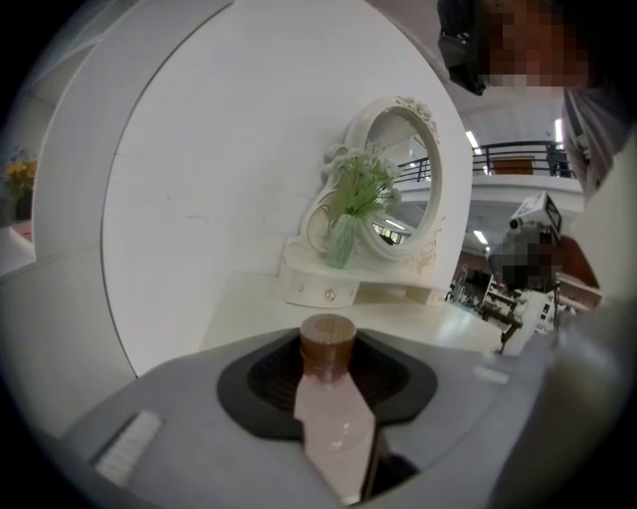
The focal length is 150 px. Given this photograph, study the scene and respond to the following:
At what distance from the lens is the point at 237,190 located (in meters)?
0.355

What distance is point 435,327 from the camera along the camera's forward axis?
1.191 ft

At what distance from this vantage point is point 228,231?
0.372 meters

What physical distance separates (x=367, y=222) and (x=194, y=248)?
517 mm

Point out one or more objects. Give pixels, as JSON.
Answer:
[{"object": "brown cap", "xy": [327, 341]}, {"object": "ornate white oval mirror", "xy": [400, 181]}, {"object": "small pale pink bottle", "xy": [335, 423]}]

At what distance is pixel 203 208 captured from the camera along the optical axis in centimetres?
33.6

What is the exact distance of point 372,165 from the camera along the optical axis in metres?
0.291

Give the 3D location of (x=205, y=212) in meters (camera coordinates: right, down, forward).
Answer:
(-0.308, -0.111, 0.340)

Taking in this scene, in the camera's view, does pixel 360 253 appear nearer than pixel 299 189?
No

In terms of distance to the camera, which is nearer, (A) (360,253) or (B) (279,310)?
(B) (279,310)

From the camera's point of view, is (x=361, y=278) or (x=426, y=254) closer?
(x=361, y=278)

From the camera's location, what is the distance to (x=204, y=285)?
14.80 inches

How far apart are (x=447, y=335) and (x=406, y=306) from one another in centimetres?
17.4

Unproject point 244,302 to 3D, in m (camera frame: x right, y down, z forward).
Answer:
(-0.153, 0.100, 0.277)

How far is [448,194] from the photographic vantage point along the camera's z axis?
0.621m

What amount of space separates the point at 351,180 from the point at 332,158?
12.6 centimetres

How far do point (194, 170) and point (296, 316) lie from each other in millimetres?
453

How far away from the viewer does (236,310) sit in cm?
24.6
